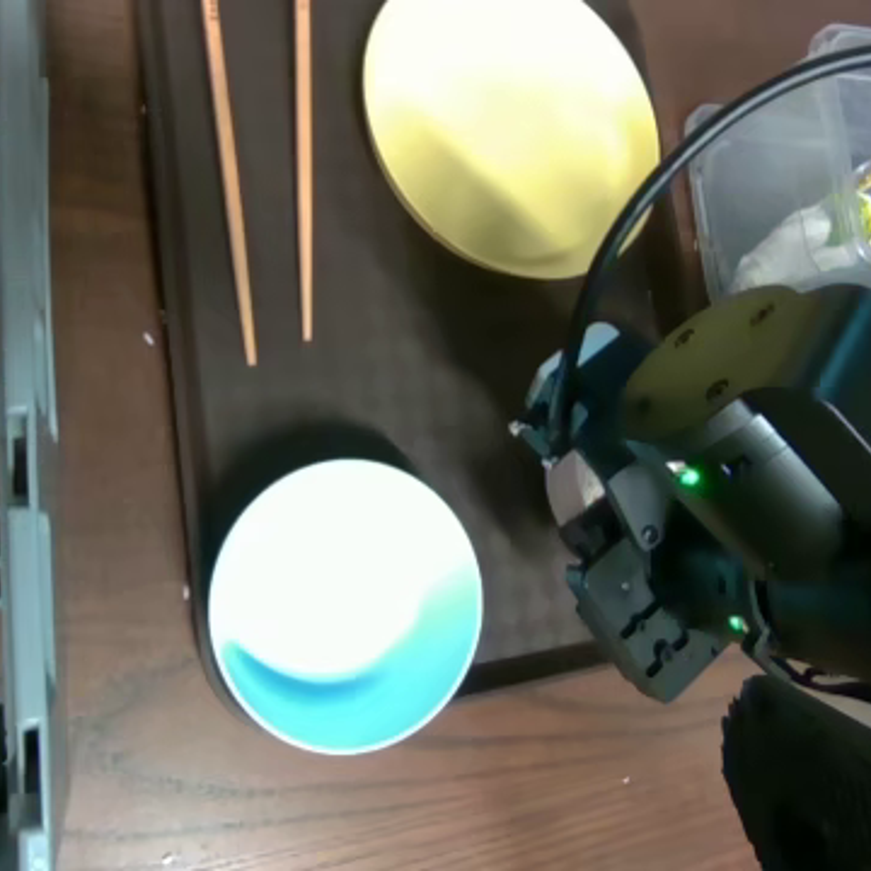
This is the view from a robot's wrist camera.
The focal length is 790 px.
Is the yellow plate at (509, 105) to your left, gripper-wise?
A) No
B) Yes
A
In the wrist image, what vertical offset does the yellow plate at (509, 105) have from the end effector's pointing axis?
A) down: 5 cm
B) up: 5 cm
B
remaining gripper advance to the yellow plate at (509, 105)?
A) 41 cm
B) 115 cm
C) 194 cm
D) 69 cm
A
